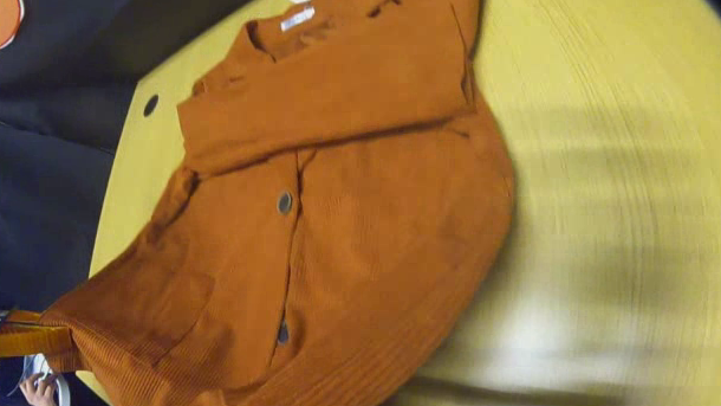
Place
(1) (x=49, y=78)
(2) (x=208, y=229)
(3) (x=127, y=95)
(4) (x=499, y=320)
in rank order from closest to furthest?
(4) (x=499, y=320) < (2) (x=208, y=229) < (1) (x=49, y=78) < (3) (x=127, y=95)

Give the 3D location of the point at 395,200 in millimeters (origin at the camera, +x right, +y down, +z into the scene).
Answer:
(28, -2, 300)

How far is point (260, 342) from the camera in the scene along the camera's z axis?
12.37 inches

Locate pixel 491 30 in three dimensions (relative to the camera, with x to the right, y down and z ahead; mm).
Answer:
(133, -176, 302)

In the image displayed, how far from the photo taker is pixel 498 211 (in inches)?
9.20

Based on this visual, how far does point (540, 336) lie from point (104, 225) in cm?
77.1

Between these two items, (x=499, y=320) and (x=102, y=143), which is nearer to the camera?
(x=499, y=320)

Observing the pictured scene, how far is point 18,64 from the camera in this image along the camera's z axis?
510mm

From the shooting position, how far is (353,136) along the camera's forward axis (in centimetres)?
33.2

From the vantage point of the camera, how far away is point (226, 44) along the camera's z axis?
56.4cm

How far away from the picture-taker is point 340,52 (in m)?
0.374

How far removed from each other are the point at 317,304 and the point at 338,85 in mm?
233

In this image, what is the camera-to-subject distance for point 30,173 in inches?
28.93

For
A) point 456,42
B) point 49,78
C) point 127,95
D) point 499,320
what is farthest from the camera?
point 127,95

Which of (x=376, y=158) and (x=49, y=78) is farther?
(x=49, y=78)

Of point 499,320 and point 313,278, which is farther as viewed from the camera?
point 313,278

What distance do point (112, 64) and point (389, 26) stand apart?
64.1 centimetres

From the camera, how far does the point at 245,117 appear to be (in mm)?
410

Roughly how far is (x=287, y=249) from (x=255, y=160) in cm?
12.0

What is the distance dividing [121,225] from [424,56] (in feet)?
1.952

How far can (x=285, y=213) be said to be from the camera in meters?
0.356

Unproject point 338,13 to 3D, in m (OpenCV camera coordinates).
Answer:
(-0.005, -0.251, 0.401)

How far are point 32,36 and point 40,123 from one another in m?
0.400
